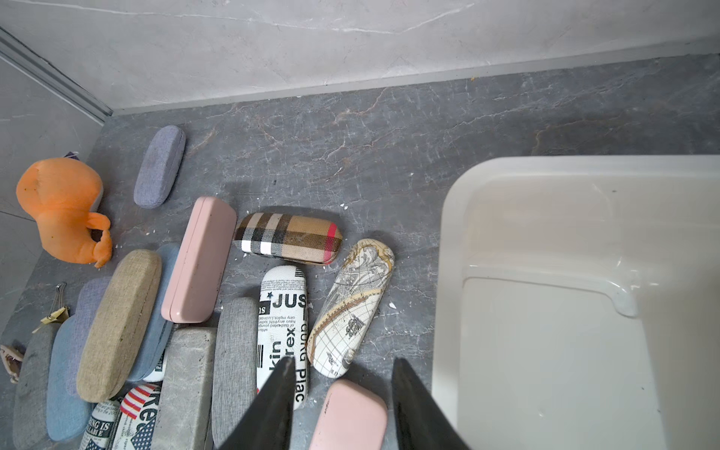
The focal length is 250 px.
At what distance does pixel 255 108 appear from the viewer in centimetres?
49.0

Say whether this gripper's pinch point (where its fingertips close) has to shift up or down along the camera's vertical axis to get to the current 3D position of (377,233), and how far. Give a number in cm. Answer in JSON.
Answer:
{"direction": "up", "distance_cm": 4.0}

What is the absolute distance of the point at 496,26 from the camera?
0.352 m

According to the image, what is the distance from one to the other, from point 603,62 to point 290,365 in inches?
20.58

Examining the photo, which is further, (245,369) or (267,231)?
(267,231)

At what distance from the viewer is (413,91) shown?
41.0 centimetres

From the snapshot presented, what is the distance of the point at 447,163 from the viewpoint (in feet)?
1.173

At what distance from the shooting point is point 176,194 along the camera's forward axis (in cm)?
47.3

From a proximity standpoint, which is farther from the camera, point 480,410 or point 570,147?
point 570,147

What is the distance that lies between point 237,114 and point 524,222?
1.656 ft

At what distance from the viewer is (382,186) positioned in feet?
1.213

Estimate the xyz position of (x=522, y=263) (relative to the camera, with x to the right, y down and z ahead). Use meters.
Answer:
(0.204, 0.041, 0.290)

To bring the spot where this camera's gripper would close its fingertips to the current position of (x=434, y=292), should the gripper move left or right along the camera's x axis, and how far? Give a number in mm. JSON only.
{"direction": "right", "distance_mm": 105}

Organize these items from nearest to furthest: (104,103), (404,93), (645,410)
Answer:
(645,410), (404,93), (104,103)

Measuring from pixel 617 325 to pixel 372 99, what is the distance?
0.409m

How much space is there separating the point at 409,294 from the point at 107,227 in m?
0.568

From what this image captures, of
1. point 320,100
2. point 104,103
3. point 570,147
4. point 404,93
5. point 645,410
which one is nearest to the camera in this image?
point 645,410

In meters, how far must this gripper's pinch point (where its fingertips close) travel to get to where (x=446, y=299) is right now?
0.075

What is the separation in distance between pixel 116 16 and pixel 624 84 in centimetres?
77.8

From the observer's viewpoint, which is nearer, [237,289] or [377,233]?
[377,233]

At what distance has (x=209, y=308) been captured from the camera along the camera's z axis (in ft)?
1.179

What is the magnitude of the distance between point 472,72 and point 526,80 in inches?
2.98

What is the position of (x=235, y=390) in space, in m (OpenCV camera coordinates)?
(-0.129, 0.180, 0.294)

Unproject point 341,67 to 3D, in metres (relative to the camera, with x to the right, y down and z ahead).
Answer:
(-0.009, -0.259, 0.443)

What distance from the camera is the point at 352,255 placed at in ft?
1.044

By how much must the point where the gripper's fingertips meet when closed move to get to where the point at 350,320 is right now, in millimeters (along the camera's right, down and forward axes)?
(4, 49, 190)

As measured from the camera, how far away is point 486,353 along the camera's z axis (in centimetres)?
27.1
